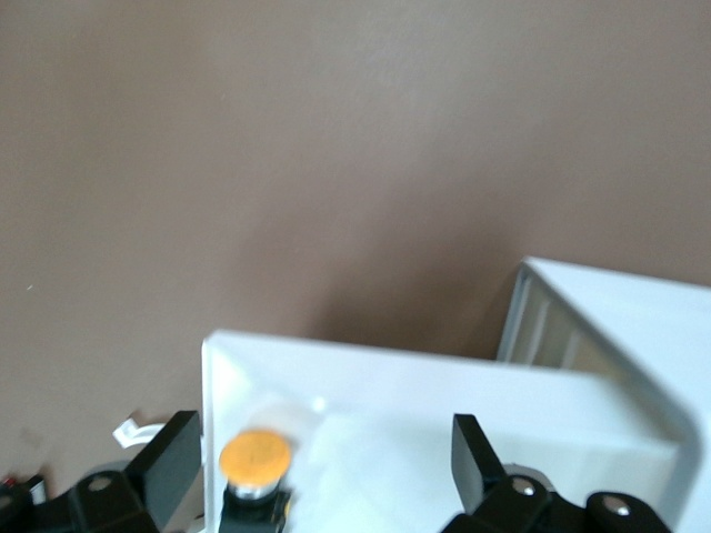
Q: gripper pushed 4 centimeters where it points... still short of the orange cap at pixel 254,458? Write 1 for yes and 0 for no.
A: 1
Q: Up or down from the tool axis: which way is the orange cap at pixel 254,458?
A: down
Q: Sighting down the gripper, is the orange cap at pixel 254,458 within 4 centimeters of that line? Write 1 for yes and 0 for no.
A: 0
